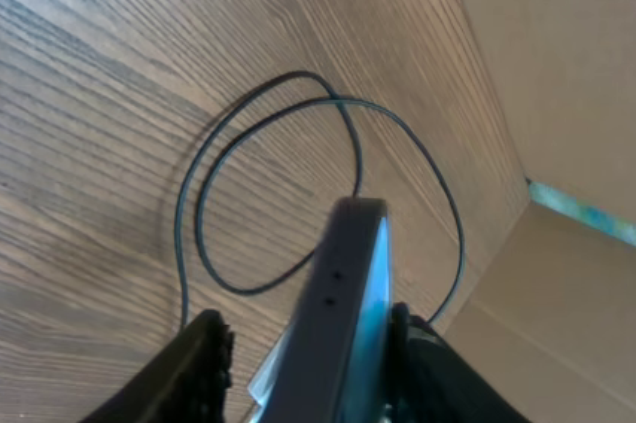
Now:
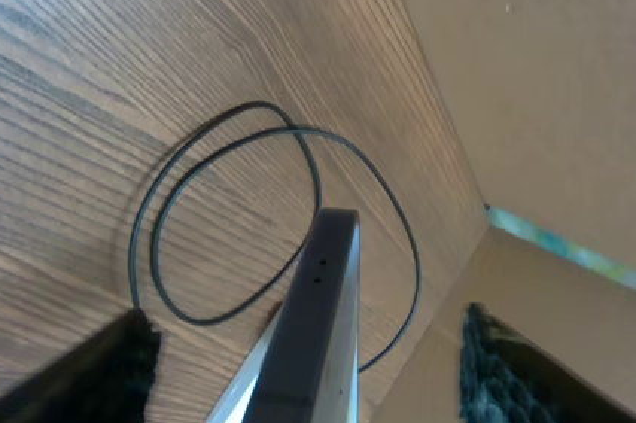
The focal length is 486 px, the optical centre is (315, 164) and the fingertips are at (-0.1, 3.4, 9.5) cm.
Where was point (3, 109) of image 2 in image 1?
[53, 77]
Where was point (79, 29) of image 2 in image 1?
out of view
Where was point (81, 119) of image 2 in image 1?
[127, 88]
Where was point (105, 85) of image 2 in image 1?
[150, 54]
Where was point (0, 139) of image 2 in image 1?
[51, 107]
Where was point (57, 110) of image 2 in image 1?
[104, 79]
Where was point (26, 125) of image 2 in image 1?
[74, 94]
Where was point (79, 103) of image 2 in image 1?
[126, 72]
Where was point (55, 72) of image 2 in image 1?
[103, 40]
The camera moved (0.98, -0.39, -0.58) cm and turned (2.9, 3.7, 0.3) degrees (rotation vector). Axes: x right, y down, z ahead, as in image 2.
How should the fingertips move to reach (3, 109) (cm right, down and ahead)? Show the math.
In image 1: (53, 77)
Lens distortion: small, but there's too little parallax to triangulate reliably
Estimated depth ≈ 27.5 cm
Right of the camera ≈ -17.9 cm
Down from the camera ≈ -3.2 cm
From the fingertips = (right, down, depth) - fingertips = (-17.9, -3.2, 27.5) - (-0.1, 3.4, 9.5) = (-17.8, -6.6, 18.0) cm
Between the fingers? no
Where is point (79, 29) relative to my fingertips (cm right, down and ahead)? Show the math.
In image 1: out of view, so can't triangulate
Estimated depth ≈ 29.0 cm
Right of the camera ≈ -14.2 cm
Down from the camera ≈ -8.2 cm
From the fingertips = (right, down, depth) - fingertips = (-14.2, -8.2, 29.0) - (-0.1, 3.4, 9.5) = (-14.1, -11.6, 19.5) cm
Between the fingers? no
